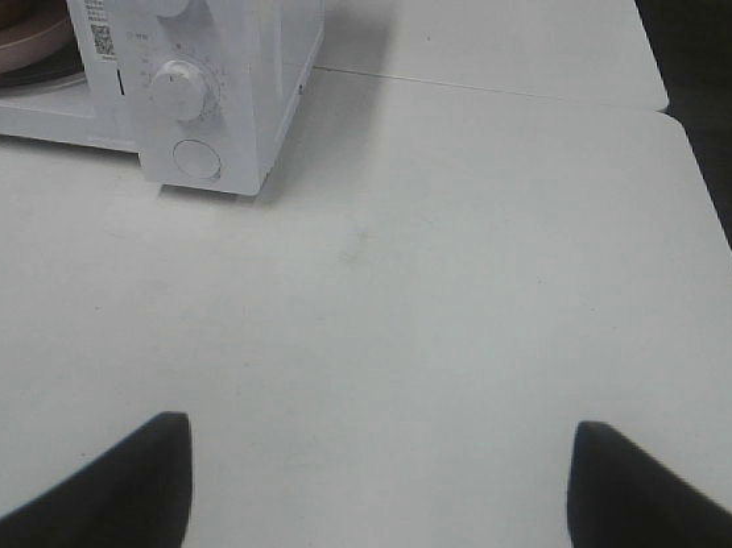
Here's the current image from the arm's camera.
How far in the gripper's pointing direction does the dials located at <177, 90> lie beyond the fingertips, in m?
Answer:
The approach-axis offset between the TCP and the dials located at <177, 90> is 0.368 meters.
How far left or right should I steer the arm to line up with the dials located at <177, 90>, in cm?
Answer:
The left/right gap between the gripper fingers and the dials located at <177, 90> measures 13.5 centimeters left.
